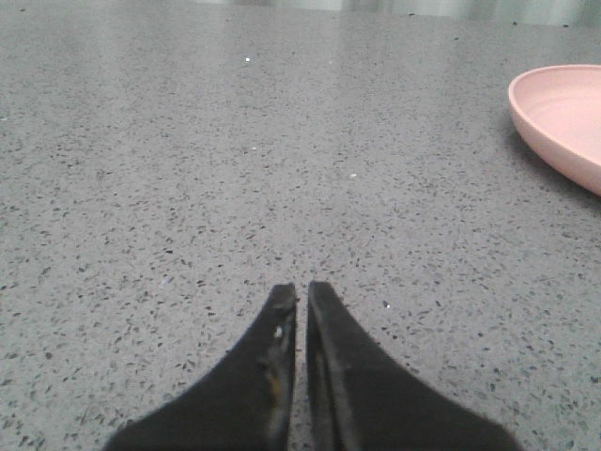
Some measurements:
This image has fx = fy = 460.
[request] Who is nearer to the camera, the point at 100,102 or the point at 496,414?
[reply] point at 496,414
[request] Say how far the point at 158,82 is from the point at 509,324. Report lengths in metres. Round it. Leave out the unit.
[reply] 0.29
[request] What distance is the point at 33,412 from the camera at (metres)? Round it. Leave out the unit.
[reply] 0.14
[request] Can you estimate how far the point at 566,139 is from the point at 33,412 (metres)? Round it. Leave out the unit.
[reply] 0.31
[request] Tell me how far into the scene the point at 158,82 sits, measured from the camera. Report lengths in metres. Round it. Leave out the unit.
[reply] 0.35
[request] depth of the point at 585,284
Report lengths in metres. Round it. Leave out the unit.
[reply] 0.19
